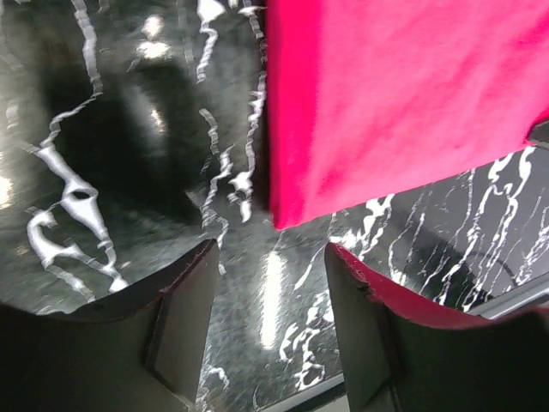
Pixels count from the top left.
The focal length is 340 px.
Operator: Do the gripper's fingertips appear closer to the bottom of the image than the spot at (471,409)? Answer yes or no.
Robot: No.
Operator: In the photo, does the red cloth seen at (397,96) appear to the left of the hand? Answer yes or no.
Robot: no
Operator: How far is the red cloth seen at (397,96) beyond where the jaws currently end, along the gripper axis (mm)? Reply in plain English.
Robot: About 62 mm.
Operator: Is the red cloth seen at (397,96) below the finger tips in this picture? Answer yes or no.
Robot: No.
